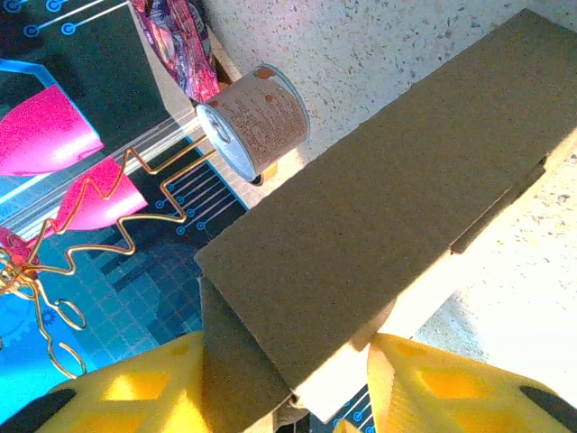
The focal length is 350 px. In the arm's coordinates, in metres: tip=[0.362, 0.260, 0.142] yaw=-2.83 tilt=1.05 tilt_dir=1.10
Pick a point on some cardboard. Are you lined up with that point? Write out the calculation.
Cardboard: at (363, 234)
Going straight down, the gripper lands at: (571, 106)
Gap right in the picture ≈ -0.010 m
Gap up in the picture ≈ 0.016 m (as if seen from straight overhead; perspective puts the point's pixel below the landing spot)
Picture right, in the arm's axes = (cos(yaw), sin(yaw)) = (cos(-2.83), sin(-2.83)) = (-0.952, -0.307)
Picture up, in the arm's axes = (-sin(yaw), cos(yaw)) = (0.307, -0.952)
Move = gap right * picture right + gap up * picture up = -0.010 * (-0.952, -0.307) + 0.016 * (0.307, -0.952) = (0.014, -0.012) m
Target = tip + move = (0.362, 0.260) + (0.014, -0.012) = (0.376, 0.248) m
Distance to move = sqrt(0.014^2 + (-0.012)^2) = 0.018 m
Lined up (within 0.02 m)? 0.018 < 0.02, so yes
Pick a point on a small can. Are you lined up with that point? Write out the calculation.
Small can: at (255, 121)
Going straight down, the gripper lands at: (571, 106)
Gap right in the picture ≈ -0.151 m
Gap up in the picture ≈ -0.108 m
Picture right, in the arm's axes = (cos(yaw), sin(yaw)) = (cos(-2.83), sin(-2.83)) = (-0.952, -0.307)
Picture up, in the arm's axes = (-sin(yaw), cos(yaw)) = (0.307, -0.952)
Move = gap right * picture right + gap up * picture up = -0.151 * (-0.952, -0.307) + (-0.108) * (0.307, -0.952) = (0.111, 0.149) m
Target = tip + move = (0.362, 0.260) + (0.111, 0.149) = (0.473, 0.409) m
Distance to move = sqrt(0.111^2 + 0.149^2) = 0.186 m
Lined up (within 0.02 m)? 0.186 >= 0.02, so no
